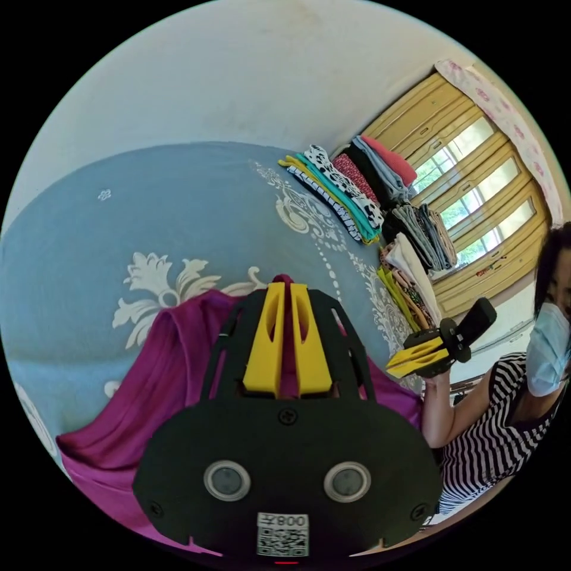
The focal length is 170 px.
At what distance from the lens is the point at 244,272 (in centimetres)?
24.3

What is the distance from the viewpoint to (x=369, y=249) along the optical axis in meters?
0.574

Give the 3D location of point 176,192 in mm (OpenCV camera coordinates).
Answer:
(-196, -175, 227)

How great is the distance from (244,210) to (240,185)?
3.48 inches

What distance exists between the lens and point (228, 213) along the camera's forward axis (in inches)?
10.73

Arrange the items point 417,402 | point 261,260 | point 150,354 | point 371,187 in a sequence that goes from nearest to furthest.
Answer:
point 150,354, point 261,260, point 417,402, point 371,187

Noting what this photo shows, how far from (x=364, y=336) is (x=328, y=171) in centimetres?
51.6

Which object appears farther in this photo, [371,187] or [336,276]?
[371,187]

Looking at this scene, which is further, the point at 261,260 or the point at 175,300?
the point at 261,260

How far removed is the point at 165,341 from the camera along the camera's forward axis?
0.140m

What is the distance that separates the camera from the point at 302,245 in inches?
13.76

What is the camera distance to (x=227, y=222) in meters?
0.264

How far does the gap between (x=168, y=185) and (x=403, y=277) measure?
684mm

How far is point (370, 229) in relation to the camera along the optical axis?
46.7 cm

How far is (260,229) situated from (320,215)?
25.9 cm

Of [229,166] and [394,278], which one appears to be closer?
[229,166]

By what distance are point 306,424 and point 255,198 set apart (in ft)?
1.273

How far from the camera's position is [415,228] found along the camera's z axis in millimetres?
716

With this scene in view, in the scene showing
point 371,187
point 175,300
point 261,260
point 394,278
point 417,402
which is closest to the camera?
point 175,300

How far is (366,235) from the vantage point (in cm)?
48.8

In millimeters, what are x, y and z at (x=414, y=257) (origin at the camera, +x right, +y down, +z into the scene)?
(551, -144, 593)

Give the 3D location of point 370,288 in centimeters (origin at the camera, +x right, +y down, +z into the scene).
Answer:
(23.5, -0.8, 44.1)

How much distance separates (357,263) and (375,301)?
0.121 m
